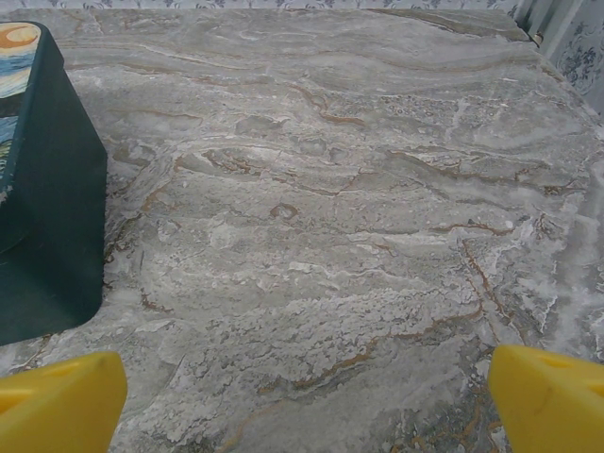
front-most of pixel (483, 170), pixel (58, 226): Pixel (58, 226).
front-most of pixel (333, 59), pixel (106, 238): Pixel (106, 238).
front-most of pixel (98, 149), pixel (493, 276): Pixel (493, 276).
depth to pixel (166, 258): 18.4 cm.
